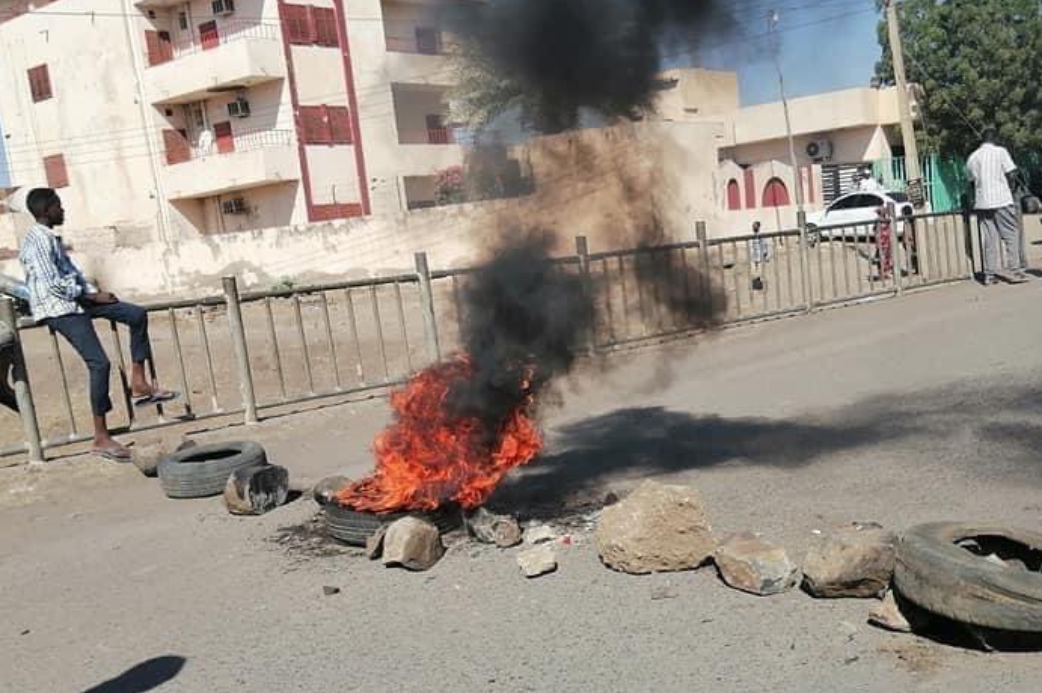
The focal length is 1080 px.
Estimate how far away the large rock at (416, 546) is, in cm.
555.1
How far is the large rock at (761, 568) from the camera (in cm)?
479.7
